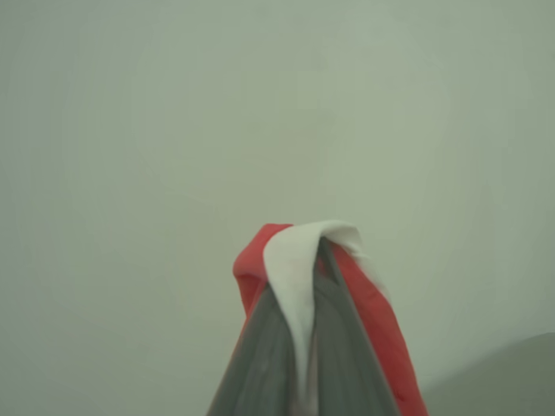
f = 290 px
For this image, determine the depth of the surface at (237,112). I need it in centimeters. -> The depth is 41.2 cm.
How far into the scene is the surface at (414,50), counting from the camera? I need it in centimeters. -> Around 47.6 cm.
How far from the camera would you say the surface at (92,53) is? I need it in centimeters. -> 36.5 cm or so.
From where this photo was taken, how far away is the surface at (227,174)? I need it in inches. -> About 16.3 in.
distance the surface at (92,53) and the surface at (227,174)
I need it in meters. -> 0.198 m or so.
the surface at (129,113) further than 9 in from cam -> Yes
